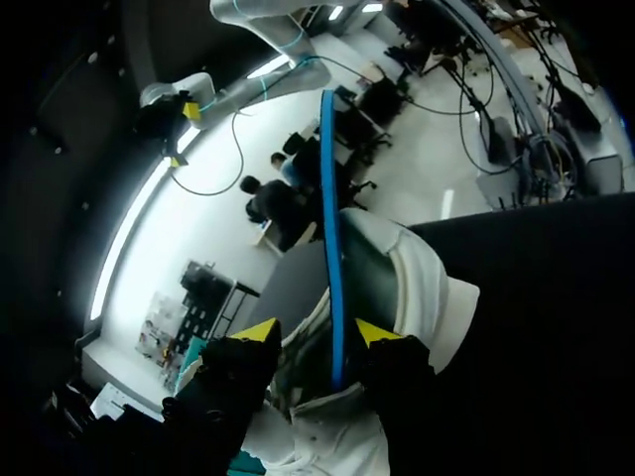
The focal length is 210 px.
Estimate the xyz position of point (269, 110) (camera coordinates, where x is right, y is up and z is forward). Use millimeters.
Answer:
(-865, 2361, 3115)

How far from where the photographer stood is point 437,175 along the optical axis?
1.473 meters

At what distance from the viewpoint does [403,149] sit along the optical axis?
2283mm

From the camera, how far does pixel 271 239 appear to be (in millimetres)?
2636

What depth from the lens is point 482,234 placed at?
0.489ft

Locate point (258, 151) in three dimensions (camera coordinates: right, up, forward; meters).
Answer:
(-0.951, 1.471, 3.026)

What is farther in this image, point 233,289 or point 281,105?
point 281,105

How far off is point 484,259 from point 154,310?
3.477 meters

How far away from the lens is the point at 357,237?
121mm

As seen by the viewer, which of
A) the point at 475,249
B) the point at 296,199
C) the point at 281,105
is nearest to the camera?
the point at 475,249

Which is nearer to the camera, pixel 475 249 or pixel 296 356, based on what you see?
pixel 296 356

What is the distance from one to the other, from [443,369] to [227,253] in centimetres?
301.1

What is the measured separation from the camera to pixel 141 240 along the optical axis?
90.06 inches

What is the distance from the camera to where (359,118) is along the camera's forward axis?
2.761 meters

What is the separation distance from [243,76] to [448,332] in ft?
13.281

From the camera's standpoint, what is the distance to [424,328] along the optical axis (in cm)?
9.5

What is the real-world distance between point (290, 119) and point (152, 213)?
278.7 cm

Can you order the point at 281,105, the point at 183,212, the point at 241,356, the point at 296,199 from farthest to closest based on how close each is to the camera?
the point at 281,105 → the point at 183,212 → the point at 296,199 → the point at 241,356

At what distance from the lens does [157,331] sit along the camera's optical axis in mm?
2250

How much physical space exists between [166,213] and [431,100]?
14.135ft

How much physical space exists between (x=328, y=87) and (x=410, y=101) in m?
1.704

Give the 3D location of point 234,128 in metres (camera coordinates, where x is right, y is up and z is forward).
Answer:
(-1.375, 1.897, 2.888)
